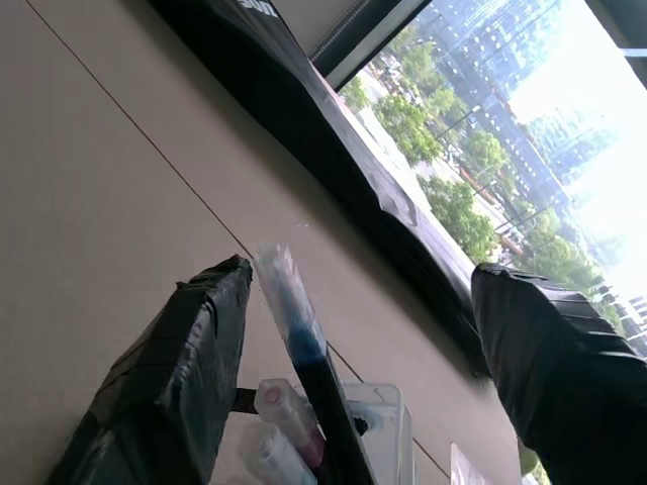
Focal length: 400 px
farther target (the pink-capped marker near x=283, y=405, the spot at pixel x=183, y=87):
The spot at pixel x=183, y=87
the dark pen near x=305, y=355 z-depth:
0.10 metres
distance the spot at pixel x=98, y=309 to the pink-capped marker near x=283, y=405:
0.10 metres
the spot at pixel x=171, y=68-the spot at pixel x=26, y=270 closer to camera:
The spot at pixel x=26, y=270
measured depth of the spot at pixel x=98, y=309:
0.16 metres
